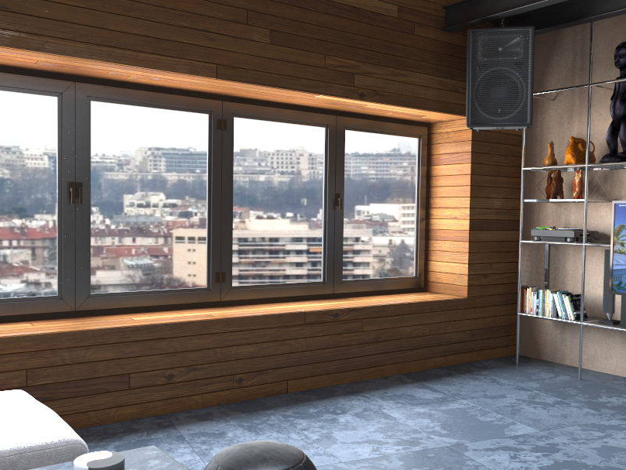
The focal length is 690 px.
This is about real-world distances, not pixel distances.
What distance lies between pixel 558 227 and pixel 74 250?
3.67m

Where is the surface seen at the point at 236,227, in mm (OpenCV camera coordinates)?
(-525, -53, 4741)

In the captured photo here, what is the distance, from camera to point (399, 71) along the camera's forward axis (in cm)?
493

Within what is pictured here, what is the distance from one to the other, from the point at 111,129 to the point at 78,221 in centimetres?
59

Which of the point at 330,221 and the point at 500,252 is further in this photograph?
the point at 500,252

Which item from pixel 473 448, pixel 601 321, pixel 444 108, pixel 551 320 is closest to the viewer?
pixel 473 448

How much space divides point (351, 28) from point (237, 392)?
2.52m

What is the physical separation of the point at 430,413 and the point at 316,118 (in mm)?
2285

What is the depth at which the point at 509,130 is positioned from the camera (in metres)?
5.66

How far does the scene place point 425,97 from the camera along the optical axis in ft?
16.7

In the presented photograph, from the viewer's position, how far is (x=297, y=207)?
503 cm

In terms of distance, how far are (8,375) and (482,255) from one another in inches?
141

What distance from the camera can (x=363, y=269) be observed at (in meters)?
5.41

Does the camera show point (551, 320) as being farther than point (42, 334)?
Yes

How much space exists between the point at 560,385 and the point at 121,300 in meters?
3.02

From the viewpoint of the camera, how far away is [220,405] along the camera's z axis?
4.17 m

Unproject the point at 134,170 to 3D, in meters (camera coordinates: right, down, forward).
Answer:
(-1.11, -0.40, 4.31)

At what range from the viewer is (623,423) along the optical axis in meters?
3.87

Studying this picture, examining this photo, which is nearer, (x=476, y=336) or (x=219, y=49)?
(x=219, y=49)

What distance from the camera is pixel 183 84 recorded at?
4.27 meters

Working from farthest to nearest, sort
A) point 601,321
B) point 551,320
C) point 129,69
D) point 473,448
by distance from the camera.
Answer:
point 551,320
point 601,321
point 129,69
point 473,448

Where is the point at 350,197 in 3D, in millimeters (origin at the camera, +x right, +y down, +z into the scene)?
(294, -293, 5312)

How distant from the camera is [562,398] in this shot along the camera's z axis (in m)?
4.40
